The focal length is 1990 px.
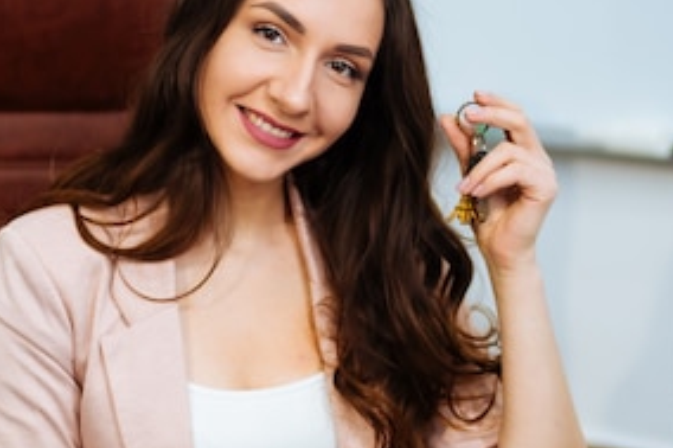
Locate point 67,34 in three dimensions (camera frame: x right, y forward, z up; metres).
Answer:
(-0.28, 2.06, 0.20)

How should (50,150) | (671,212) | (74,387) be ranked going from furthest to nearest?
(671,212) → (50,150) → (74,387)

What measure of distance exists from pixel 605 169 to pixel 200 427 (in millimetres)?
1457

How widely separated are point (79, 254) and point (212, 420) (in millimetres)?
195

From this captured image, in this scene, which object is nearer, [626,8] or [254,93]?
[254,93]

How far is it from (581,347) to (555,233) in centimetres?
19

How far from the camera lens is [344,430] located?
1.87 m

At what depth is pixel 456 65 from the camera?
3372mm

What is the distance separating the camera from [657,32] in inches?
119

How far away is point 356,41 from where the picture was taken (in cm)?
186

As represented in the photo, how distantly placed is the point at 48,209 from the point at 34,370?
0.63 feet

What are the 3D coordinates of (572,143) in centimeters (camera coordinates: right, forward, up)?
(37, 313, 13)

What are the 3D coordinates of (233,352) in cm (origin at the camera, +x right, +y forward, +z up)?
(-10, 187, -12)

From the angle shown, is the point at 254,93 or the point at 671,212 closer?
the point at 254,93

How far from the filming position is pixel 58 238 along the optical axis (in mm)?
1814

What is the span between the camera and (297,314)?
6.33ft

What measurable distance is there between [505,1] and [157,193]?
146 cm

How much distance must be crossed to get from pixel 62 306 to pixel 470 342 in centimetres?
42

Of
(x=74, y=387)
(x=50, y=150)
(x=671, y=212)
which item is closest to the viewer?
(x=74, y=387)

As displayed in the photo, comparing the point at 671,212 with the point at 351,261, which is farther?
the point at 671,212

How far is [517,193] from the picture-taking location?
1876 mm

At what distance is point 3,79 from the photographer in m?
2.05

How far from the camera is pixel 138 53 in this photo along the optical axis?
208cm
